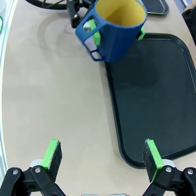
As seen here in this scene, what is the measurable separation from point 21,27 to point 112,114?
376 millimetres

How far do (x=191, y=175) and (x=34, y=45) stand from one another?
1.394ft

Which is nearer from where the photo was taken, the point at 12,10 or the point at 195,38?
the point at 195,38

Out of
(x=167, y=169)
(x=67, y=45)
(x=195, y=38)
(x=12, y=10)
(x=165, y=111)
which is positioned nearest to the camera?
(x=167, y=169)

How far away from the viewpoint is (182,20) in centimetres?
42.3

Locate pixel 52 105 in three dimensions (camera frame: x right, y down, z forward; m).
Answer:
(-0.106, 0.016, 0.335)

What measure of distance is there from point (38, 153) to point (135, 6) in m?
0.356

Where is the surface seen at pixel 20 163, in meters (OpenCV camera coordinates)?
(-0.190, 0.157, 0.301)

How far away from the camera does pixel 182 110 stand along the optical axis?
1.141ft

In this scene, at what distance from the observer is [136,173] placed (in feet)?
1.023

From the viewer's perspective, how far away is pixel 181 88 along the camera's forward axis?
36.1 centimetres

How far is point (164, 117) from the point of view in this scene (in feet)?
1.118

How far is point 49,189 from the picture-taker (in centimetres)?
7.0

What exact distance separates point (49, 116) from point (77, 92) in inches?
3.40

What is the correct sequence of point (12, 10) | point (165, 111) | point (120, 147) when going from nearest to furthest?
point (120, 147)
point (165, 111)
point (12, 10)

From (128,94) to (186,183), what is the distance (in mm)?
284

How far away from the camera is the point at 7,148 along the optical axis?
0.306 m

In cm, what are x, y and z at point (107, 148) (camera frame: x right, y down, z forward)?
(2.2, 11.5, 32.1)

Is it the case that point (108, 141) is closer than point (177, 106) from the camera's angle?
Yes

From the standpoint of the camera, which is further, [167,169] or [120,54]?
[120,54]

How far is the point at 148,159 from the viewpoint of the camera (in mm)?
107

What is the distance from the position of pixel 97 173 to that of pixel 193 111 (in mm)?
302

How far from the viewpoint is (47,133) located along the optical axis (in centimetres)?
32.1
